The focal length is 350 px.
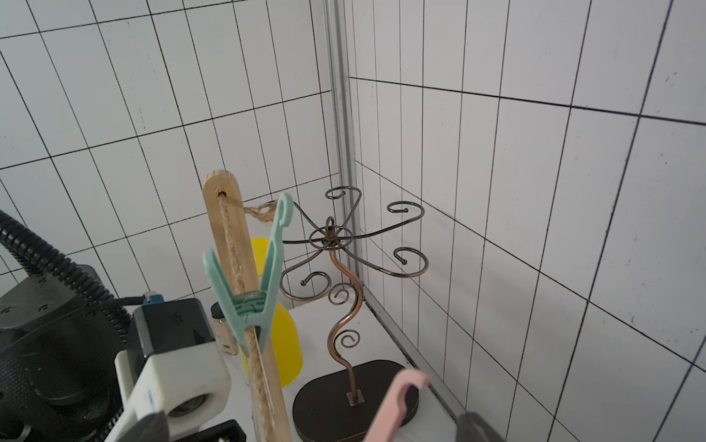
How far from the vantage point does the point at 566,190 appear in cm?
35.1

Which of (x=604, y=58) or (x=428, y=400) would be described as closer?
(x=604, y=58)

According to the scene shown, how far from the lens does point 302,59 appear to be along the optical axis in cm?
68.3

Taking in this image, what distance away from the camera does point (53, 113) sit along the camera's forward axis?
520 millimetres

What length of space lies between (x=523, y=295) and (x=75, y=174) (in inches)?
28.35

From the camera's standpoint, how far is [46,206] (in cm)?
55.6

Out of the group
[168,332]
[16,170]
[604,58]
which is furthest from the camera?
[16,170]

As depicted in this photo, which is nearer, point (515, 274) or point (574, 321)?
point (574, 321)

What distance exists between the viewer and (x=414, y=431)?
55.5 centimetres

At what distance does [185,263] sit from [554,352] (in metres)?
0.664

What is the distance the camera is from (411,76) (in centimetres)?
53.0

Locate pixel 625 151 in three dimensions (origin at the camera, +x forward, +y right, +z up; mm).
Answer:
(299, 208, 49)

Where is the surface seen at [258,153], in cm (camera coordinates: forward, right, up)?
(70.5, -20.1, 13.0)

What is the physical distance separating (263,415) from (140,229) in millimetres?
636

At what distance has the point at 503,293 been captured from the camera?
460mm

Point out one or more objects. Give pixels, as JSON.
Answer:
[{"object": "string", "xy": [255, 369]}]

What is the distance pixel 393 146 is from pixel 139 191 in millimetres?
482

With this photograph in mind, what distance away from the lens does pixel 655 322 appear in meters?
0.308
